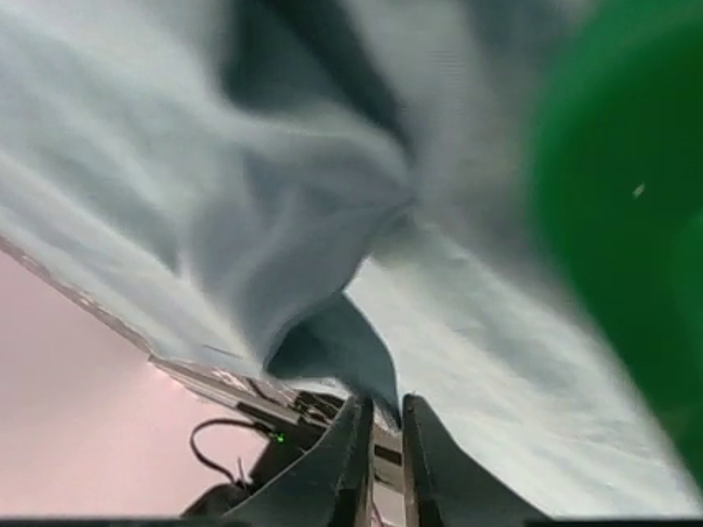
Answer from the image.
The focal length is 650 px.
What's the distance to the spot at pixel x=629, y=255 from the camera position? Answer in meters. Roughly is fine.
Its depth is about 0.12m.
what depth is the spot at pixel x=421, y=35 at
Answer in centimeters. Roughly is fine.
11cm.
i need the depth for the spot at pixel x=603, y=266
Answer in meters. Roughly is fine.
I'd say 0.13m.
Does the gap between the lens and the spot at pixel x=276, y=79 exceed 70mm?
Yes
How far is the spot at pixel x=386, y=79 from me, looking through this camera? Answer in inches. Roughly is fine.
Its depth is about 5in.
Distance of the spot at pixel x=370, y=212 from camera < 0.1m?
No
